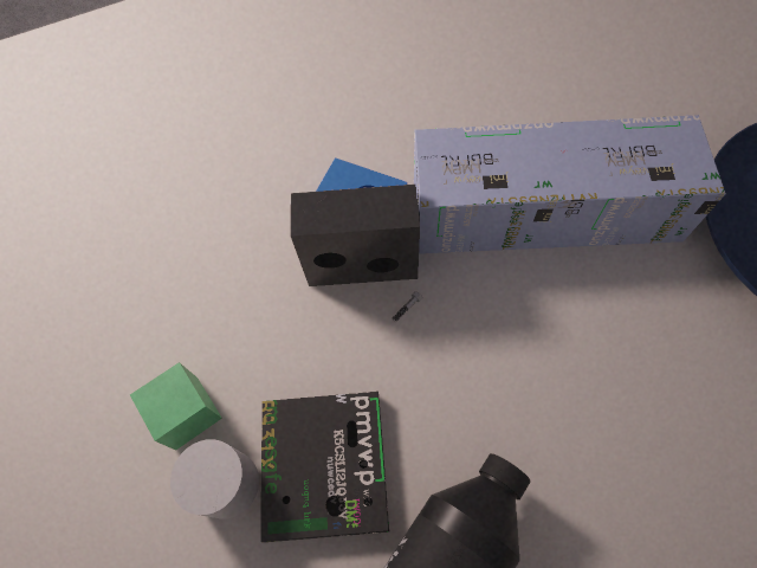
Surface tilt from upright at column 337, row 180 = 90 degrees
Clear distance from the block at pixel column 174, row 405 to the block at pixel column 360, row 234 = 110 mm
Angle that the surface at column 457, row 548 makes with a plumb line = 83 degrees
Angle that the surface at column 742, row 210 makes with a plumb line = 90 degrees
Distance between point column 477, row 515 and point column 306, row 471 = 121 mm
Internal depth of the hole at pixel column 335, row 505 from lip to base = 10 mm
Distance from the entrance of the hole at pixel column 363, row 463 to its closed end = 7 mm
